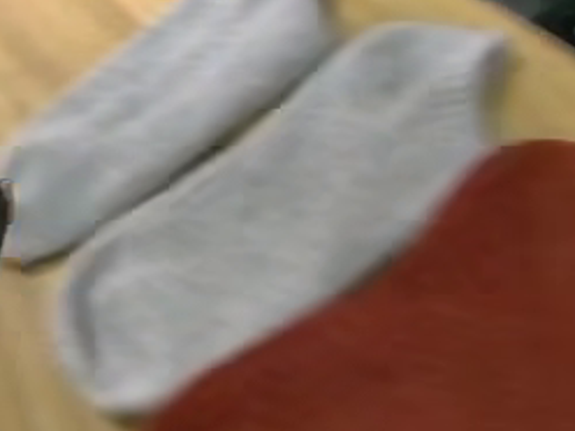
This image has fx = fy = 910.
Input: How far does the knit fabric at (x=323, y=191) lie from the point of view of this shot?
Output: 28.3 cm
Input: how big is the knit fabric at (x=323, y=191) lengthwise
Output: 17.0 cm
